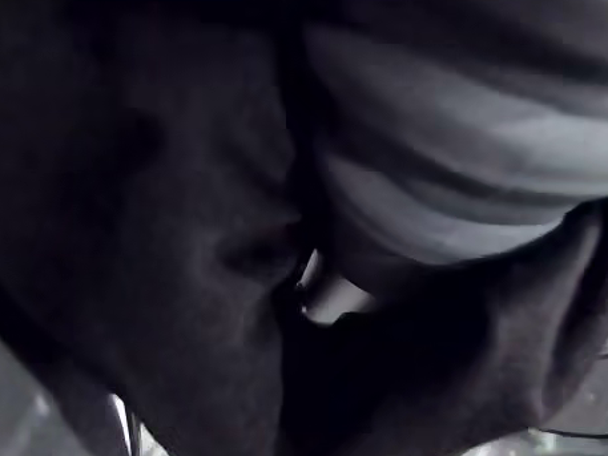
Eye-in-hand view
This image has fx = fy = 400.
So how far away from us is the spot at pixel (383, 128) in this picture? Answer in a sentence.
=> The z-distance from the camera to the spot at pixel (383, 128) is 6.3 cm.
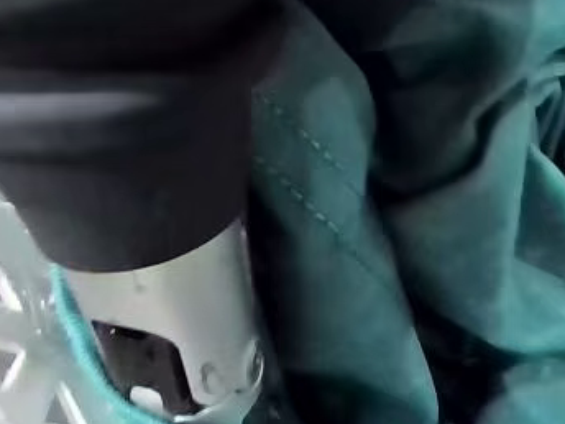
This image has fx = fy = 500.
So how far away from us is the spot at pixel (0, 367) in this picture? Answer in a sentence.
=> The z-distance from the camera to the spot at pixel (0, 367) is 8.1 cm.
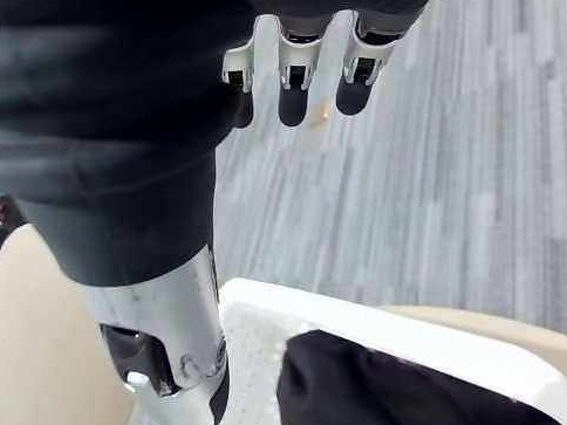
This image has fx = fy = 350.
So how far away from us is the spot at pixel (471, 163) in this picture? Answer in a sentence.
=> The z-distance from the camera to the spot at pixel (471, 163) is 74.9 cm.
